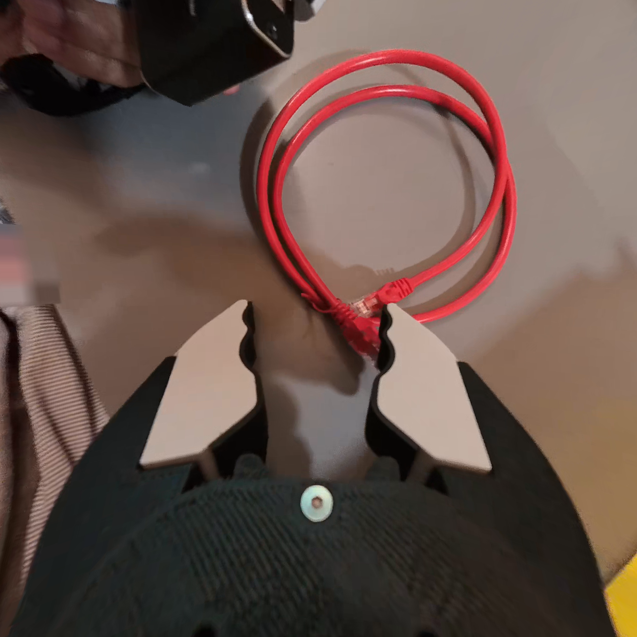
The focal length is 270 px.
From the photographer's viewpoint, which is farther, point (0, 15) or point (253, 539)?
point (0, 15)

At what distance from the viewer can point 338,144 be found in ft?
0.548

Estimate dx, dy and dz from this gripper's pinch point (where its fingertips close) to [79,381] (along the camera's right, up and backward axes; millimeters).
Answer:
(-179, -55, -55)

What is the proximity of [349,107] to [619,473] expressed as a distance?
27.8cm

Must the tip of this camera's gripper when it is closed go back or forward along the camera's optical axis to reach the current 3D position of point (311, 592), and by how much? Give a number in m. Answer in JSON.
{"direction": "back", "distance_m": 0.105}

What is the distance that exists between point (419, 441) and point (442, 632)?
3.3 cm

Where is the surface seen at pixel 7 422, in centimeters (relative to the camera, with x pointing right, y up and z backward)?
(-19.7, -6.6, -16.9)

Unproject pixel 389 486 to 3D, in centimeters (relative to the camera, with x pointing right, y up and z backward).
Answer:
(1.4, -3.3, -5.3)

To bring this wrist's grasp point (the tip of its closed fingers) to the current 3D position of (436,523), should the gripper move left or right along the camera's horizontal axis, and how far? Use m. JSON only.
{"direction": "right", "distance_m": 0.022}

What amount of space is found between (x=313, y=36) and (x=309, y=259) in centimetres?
15.0

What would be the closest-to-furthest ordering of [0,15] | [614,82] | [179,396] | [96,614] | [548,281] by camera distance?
[96,614]
[179,396]
[0,15]
[548,281]
[614,82]

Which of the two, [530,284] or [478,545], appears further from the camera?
[530,284]

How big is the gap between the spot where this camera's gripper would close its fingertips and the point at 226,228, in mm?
70

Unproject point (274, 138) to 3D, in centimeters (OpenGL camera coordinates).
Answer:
(-2.5, 10.3, -15.3)

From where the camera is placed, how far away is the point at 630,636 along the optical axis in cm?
12.7

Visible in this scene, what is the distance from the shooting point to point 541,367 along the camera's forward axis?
0.163 meters

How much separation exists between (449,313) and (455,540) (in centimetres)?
12.9

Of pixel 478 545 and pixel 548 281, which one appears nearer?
pixel 478 545

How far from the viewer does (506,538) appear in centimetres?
4.9

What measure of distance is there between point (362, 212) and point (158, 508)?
162 mm

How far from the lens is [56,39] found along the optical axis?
11.3 cm

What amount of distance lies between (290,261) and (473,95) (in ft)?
0.531

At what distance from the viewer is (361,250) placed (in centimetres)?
16.1

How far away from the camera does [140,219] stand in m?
0.149

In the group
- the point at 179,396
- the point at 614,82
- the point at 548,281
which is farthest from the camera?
the point at 614,82

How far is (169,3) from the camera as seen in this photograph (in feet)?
0.276

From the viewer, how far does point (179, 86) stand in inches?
3.83
